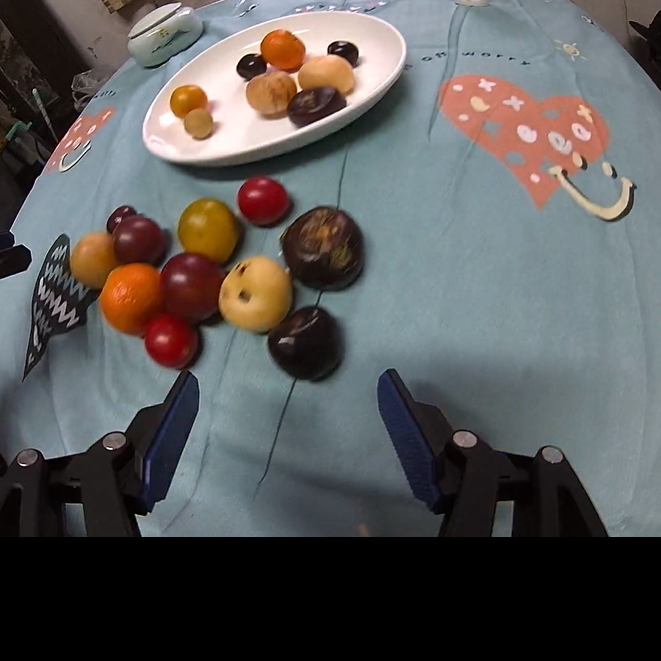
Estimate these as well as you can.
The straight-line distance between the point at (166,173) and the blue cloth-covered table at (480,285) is 10.1 inches.
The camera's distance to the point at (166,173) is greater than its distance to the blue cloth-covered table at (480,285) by 3.6 inches.
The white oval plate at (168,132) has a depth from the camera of 10.5 inches.
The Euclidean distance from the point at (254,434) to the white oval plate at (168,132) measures 10.9 inches.
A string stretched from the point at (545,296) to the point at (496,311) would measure 1.3 inches.
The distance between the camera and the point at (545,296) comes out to 5.8 inches.
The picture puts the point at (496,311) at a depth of 6.0 inches.
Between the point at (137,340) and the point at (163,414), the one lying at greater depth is the point at (137,340).
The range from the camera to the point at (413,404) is 3.6 inches.
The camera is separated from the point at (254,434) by 5.8 inches.
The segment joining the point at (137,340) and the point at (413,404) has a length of 7.1 inches.
